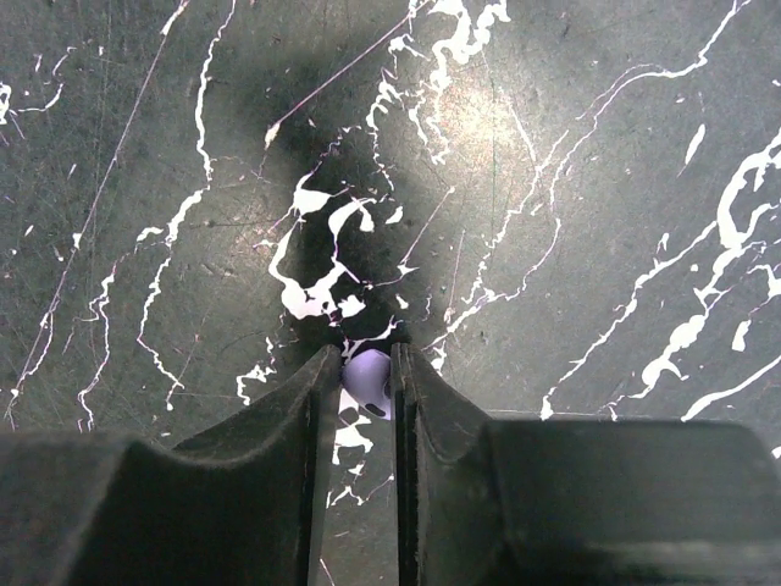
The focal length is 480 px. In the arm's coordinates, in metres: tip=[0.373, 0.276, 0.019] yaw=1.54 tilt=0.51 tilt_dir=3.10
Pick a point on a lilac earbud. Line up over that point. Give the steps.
Lilac earbud: at (364, 375)
Going straight down, the gripper lands at: (365, 351)
Offset right in the image ≈ 0.000 m
Offset up in the image ≈ -0.005 m
Image right, in the arm's axes = (cos(yaw), sin(yaw)) = (cos(1.54), sin(1.54)) = (0.031, 1.000)
Image up, in the arm's axes = (-sin(yaw), cos(yaw)) = (-1.000, 0.031)
Move = offset right * image right + offset up * image up = 0.000 * (0.031, 1.000) + (-0.005) * (-1.000, 0.031) = (0.005, 0.000) m
Target = tip + move = (0.373, 0.276) + (0.005, 0.000) = (0.378, 0.276) m
Distance to move = sqrt(0.005^2 + 0.000^2) = 0.005 m
Lined up before moving (within 0.02 m)? 0.005 < 0.02, so yes
